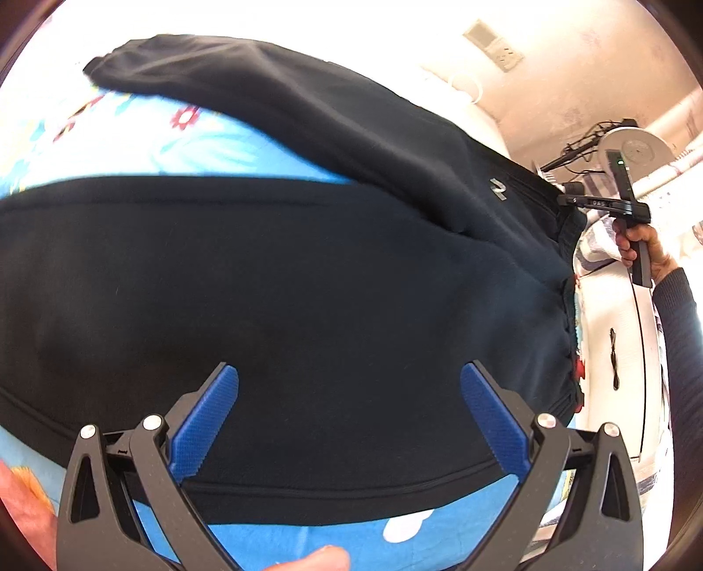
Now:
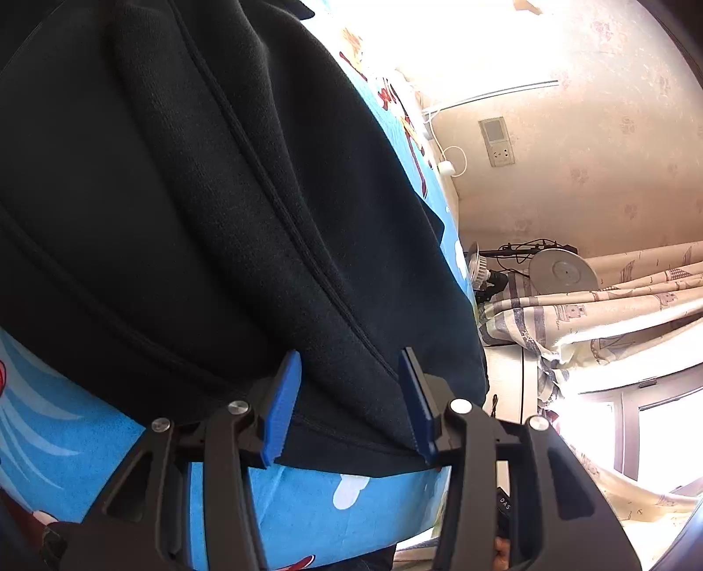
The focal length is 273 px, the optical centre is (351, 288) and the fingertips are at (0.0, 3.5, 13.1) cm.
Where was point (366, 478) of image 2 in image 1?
[428, 511]
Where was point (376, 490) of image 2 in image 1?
[449, 514]
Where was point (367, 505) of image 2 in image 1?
[438, 529]
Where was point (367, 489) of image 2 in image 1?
[434, 517]
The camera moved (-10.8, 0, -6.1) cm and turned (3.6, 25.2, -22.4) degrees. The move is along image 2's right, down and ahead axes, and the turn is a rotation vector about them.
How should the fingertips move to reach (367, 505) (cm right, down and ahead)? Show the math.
In image 1: (438, 529)
Lens distortion: too large to triangulate
Depth by eye ≈ 19.2 cm
Right of the camera ≈ 1.4 cm
Down from the camera ≈ 20.1 cm
Offset = (right, down, depth) - fingertips = (1.4, 20.1, 19.2) - (0.0, 3.5, 13.1) = (1.4, 16.6, 6.1) cm
Is that point where the fingertips would close? no
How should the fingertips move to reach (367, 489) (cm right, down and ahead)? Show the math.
In image 1: (434, 517)
Lens distortion: too large to triangulate
Depth by eye ≈ 19.8 cm
Right of the camera ≈ 1.5 cm
Down from the camera ≈ 18.3 cm
Offset = (right, down, depth) - fingertips = (1.5, 18.3, 19.8) - (0.0, 3.5, 13.1) = (1.5, 14.8, 6.7) cm
Is that point where the fingertips would close? no
